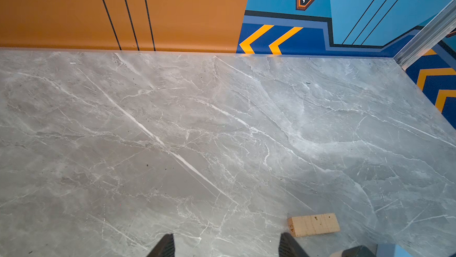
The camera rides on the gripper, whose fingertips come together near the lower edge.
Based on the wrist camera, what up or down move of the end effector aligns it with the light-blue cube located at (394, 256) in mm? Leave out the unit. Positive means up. -153
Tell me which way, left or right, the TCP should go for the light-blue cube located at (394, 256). right
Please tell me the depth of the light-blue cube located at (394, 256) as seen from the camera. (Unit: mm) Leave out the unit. 244
